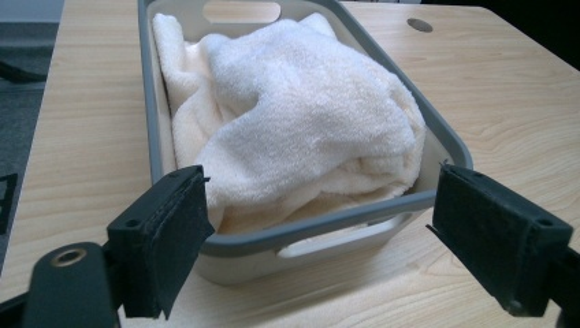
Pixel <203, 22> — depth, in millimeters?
Around 304 millimeters

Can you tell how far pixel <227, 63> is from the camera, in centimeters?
Around 19.9 centimeters

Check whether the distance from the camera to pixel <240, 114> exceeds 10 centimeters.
Yes

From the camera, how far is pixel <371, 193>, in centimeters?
Around 22.7 centimeters

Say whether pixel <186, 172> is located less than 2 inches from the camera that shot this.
No

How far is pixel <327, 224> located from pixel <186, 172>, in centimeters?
Around 7.9 centimeters

